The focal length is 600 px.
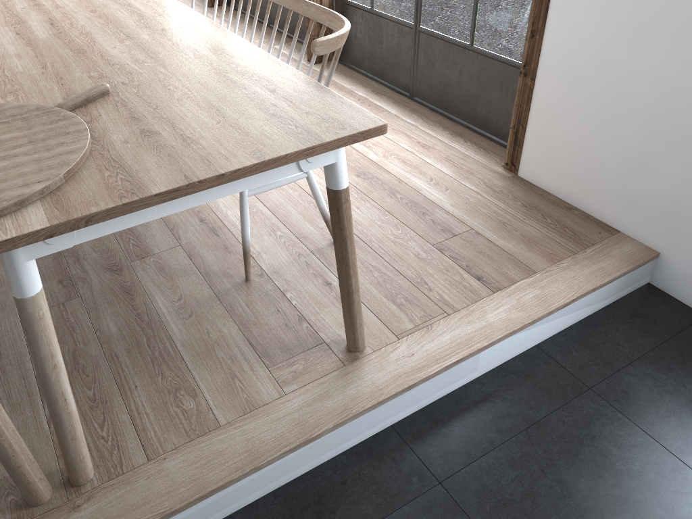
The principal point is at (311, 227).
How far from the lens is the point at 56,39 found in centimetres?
204

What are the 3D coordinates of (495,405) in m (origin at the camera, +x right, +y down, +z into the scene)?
(0.56, 0.54, 1.81)

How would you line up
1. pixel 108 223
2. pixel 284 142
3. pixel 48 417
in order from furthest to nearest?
pixel 48 417 → pixel 284 142 → pixel 108 223

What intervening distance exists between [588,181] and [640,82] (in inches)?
17.5

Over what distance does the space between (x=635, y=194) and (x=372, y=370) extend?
1212 mm

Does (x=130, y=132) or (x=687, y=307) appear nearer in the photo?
(x=130, y=132)

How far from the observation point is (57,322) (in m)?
1.97

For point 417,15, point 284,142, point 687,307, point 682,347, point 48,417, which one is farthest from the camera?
point 417,15

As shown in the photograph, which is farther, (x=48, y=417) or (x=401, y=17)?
(x=401, y=17)

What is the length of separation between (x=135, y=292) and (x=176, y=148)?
0.91 metres

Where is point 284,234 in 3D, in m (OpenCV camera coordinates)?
(-0.11, 0.03, 2.35)

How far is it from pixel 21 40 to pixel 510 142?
197cm

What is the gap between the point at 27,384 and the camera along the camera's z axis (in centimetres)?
176

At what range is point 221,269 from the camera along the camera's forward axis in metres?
2.17

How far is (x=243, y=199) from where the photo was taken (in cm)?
198

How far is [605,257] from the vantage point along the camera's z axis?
7.07 feet

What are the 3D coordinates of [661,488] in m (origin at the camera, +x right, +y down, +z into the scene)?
(0.92, 0.69, 1.57)

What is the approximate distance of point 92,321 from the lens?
6.48ft

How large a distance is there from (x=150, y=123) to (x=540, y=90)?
1.65 meters

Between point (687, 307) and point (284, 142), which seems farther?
point (687, 307)

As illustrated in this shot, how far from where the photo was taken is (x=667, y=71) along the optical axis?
6.35ft

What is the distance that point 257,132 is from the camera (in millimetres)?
1386

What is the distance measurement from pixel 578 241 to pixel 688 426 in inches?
29.0
